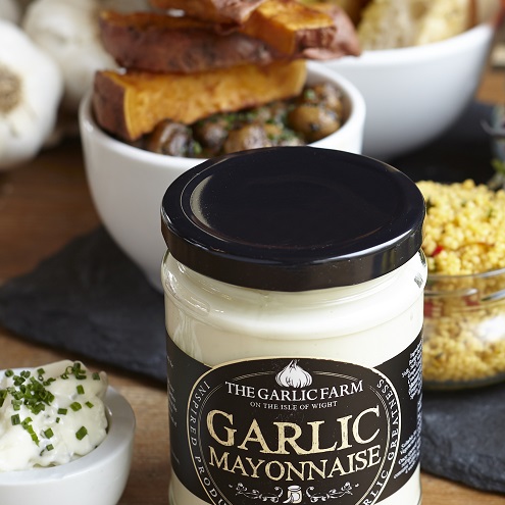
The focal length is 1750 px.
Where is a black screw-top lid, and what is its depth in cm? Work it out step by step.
Position in the image: (292, 217)
Edges: (163, 219), (422, 217)
Span in pixels = sqrt((422 - 163)**2 + (219 - 217)**2) = 259 px
Real span ~ 7.1 cm
Distance from the camera = focal length * real span / span in pixels = 1750 * 7.1 / 259 = 48.0 cm
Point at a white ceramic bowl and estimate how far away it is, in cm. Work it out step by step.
Position in the image: (154, 172)
Edges: (95, 203), (364, 103)
Span in pixels = sqrt((364 - 95)**2 + (203 - 103)**2) = 287 px
Real span ~ 9.9 cm
Distance from the camera = focal length * real span / span in pixels = 1750 * 9.9 / 287 = 60.4 cm
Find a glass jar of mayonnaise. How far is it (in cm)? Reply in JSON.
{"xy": [294, 355], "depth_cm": 47.4}
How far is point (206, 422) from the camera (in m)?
0.489
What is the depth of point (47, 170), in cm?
73.5
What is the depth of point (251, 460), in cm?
48.8
